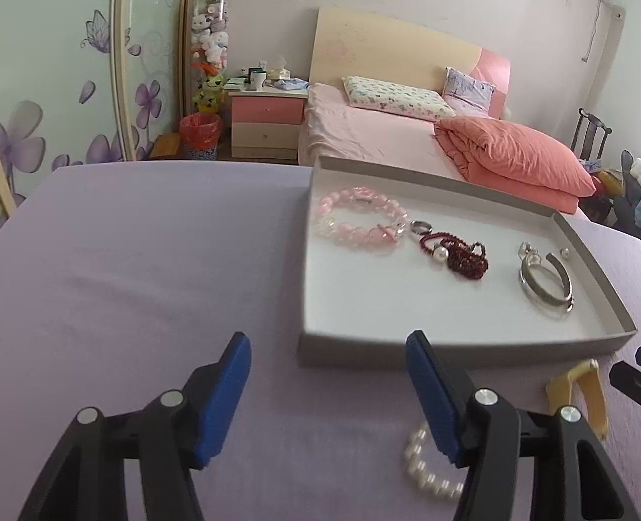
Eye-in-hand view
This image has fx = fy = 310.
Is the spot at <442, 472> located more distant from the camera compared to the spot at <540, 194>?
No

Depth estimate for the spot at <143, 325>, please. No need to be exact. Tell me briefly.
I'd estimate 174 mm.

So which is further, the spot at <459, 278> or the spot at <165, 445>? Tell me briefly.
I think the spot at <459, 278>.

